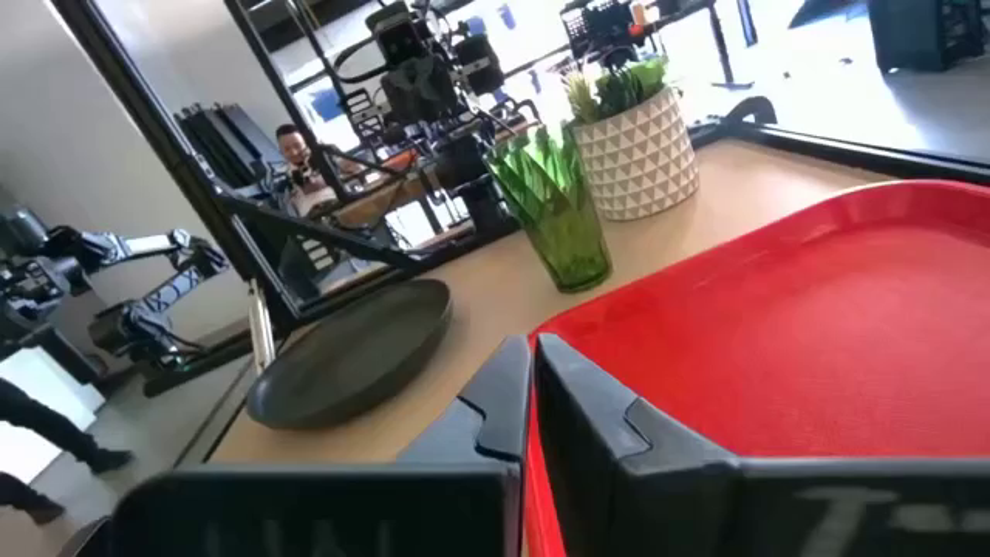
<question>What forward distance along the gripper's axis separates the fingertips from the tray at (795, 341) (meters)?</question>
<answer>Something like 0.188 m.</answer>
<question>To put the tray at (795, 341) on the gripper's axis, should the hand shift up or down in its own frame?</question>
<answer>You'd move down.</answer>
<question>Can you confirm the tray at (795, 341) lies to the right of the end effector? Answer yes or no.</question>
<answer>Yes</answer>
